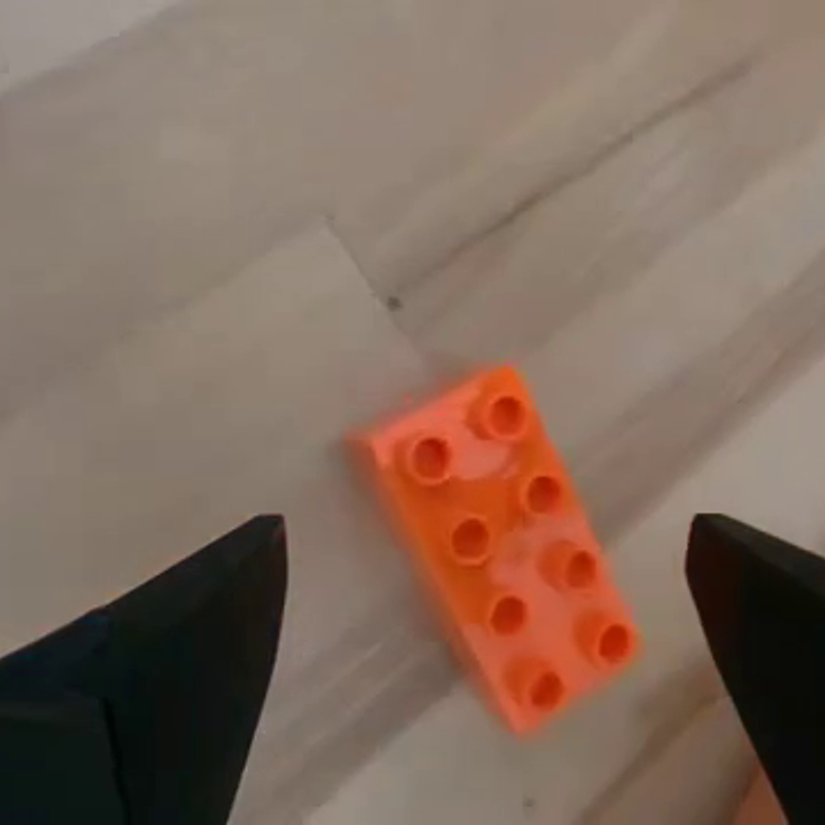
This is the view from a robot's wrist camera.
Depth-wise, along the approach, the orange block @ (475, 489) lies in front of the fingers by 27 mm.
